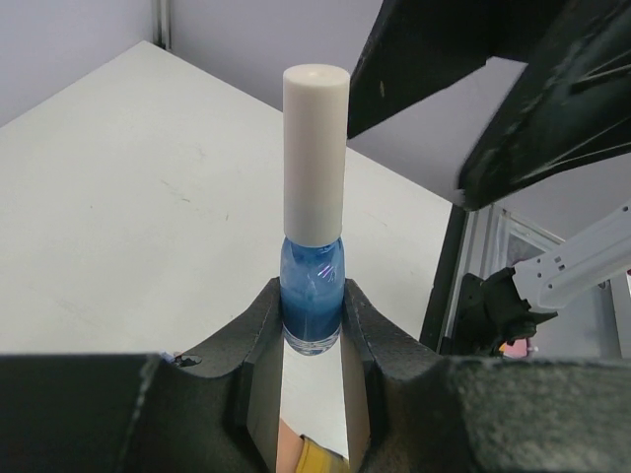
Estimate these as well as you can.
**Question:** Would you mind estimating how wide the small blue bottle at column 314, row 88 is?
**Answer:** 0.6 inches

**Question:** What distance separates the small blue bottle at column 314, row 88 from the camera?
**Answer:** 3.1 inches

